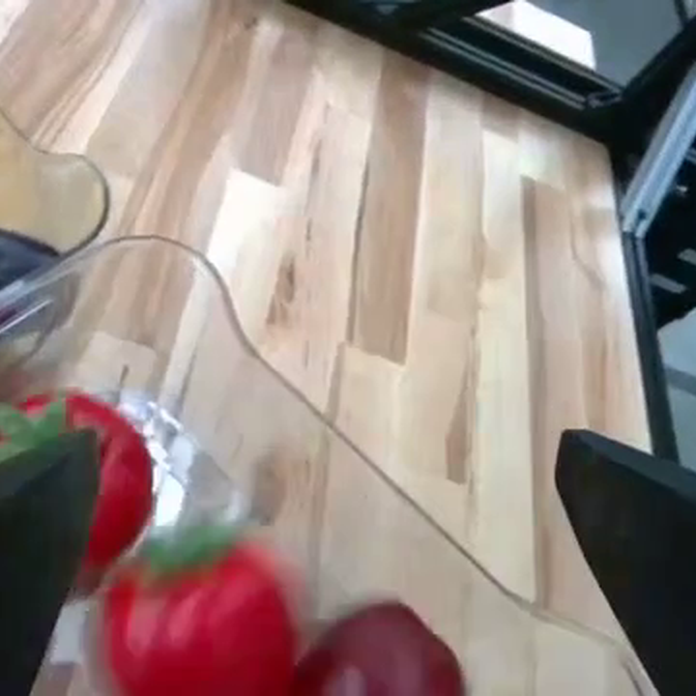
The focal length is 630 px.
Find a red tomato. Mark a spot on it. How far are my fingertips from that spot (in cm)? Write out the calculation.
Where the fingertips would meet: pixel (336, 463), depth ~ 11.0 cm
Red tomato: pixel (200, 621), depth ~ 20.7 cm
Ahead = object depth - fingertip depth = 20.7 - 11.0 = 9.7 cm
Right of the fingertips ~ -3.6 cm
Down from the fingertips ~ 7.0 cm
Distance = sqrt(ahead**2 + right**2 + down**2) = sqrt(9.7**2 + (-3.6)**2 + 7.0**2) = 12.5 cm
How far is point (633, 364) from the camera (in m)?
0.444
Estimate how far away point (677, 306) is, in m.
0.712
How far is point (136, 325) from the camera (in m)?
0.333
